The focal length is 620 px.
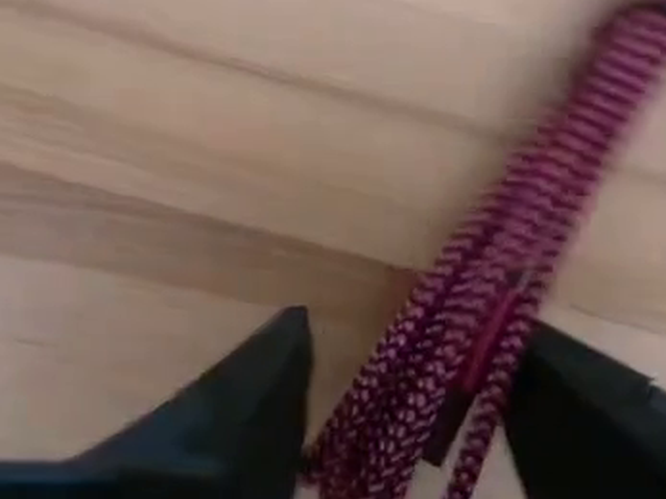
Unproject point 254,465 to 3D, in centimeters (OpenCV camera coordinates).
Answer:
(-0.8, 2.3, 6.7)

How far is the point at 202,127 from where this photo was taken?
0.10 metres

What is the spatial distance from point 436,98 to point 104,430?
3.10 inches

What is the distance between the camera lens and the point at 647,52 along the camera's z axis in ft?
0.32

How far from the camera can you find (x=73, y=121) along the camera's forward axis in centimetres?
10.2

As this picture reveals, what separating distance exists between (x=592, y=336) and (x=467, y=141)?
1.63 inches

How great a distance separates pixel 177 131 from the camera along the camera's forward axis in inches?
4.08

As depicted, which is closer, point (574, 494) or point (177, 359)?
point (574, 494)

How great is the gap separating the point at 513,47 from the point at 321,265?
5.1 cm

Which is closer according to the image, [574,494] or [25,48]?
[574,494]

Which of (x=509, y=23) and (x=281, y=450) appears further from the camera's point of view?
(x=509, y=23)

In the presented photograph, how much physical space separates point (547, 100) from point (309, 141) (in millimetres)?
42

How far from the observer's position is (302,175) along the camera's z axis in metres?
0.10

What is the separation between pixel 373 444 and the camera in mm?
97

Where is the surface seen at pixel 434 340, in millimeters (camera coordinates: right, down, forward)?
(15, 14, 95)

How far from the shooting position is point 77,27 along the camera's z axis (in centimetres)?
10.2

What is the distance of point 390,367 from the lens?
0.10 metres

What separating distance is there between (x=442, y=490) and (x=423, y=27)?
8.0 centimetres

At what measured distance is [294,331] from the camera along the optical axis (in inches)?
3.72

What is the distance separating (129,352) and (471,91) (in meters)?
0.07

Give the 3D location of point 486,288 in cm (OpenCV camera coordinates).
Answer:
(2.3, 0.6, 9.4)
